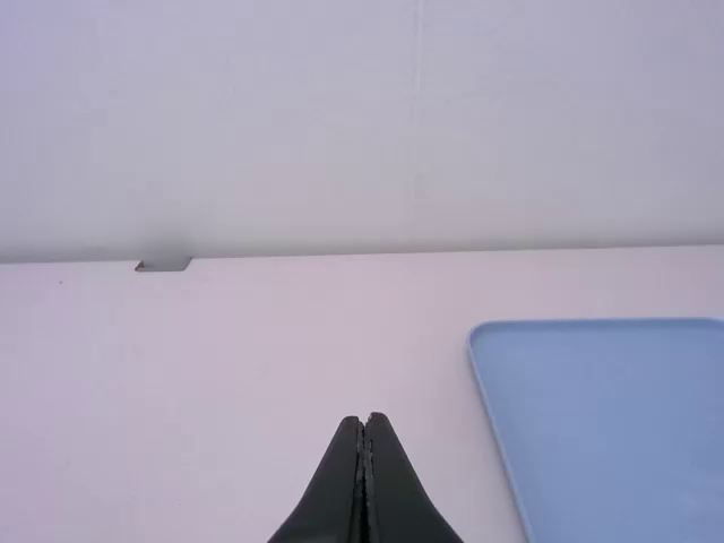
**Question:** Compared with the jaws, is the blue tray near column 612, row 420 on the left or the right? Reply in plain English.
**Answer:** Relative to the end effector, the blue tray near column 612, row 420 falls on the right.

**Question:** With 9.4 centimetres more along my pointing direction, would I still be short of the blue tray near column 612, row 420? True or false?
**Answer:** true

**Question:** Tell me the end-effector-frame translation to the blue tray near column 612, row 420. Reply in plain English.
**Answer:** Using the gripper's own axes, the move from the fingertips to the blue tray near column 612, row 420 is 18.9 centimetres to the right, 17.4 centimetres down and 18.6 centimetres forward.

